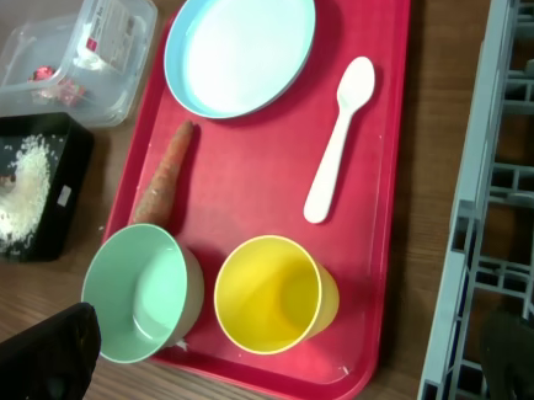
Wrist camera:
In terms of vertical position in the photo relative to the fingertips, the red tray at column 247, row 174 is further up.
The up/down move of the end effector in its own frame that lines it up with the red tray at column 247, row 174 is 9 centimeters down.
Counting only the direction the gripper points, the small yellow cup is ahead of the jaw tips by 19 centimeters.
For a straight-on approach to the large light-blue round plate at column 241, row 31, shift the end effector 6 centimeters to the left and 3 centimeters up.
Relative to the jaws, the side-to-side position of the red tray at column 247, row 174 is 4 centimeters to the left.
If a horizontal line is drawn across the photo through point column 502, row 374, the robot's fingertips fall above it.
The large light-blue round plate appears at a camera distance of 46 centimeters.
